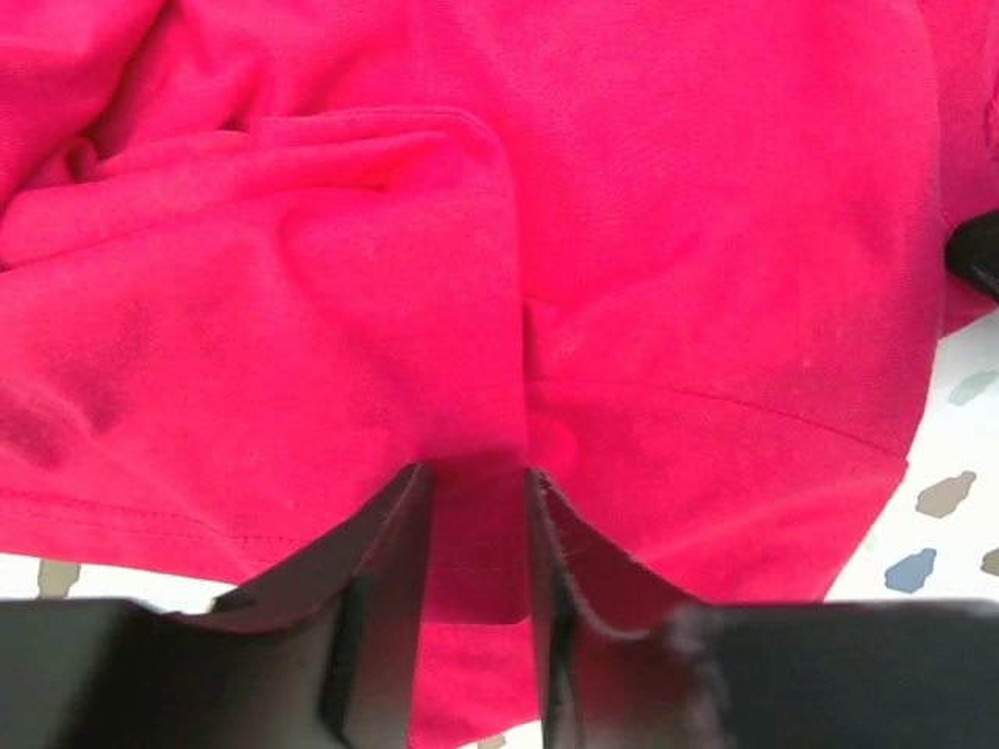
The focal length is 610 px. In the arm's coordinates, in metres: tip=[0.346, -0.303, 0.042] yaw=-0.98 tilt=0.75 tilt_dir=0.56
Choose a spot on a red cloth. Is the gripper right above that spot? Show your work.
Red cloth: pixel (615, 245)
Where the gripper would land: (476, 472)
Gap right in the image ~ 0.038 m
Gap up in the image ~ 0.060 m
Image right, in the arm's axes = (cos(yaw), sin(yaw)) = (cos(-0.98), sin(-0.98)) = (0.557, -0.830)
Image up, in the arm's axes = (-sin(yaw), cos(yaw)) = (0.830, 0.557)
Move = gap right * image right + gap up * image up = 0.038 * (0.557, -0.830) + 0.060 * (0.830, 0.557) = (0.071, 0.002) m
New position = tip + move = (0.346, -0.303) + (0.071, 0.002) = (0.417, -0.301) m
Distance to move = sqrt(0.071**2 + 0.002**2) = 0.071 m
Lined up (within 0.02 m)? 0.071 >= 0.02, so no
